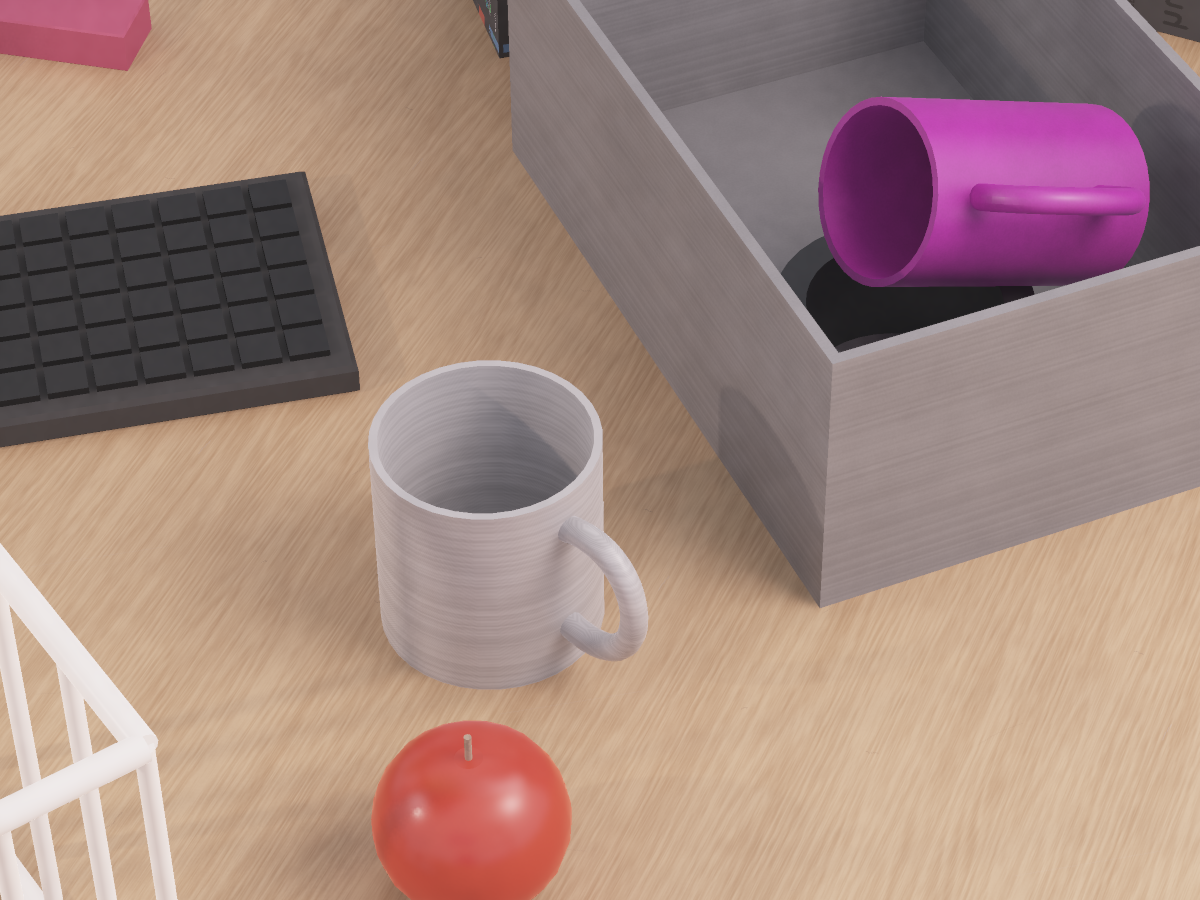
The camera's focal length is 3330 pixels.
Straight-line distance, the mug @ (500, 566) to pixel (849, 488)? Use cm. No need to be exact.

13

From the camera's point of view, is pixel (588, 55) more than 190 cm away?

No

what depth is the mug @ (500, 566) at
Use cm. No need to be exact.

116

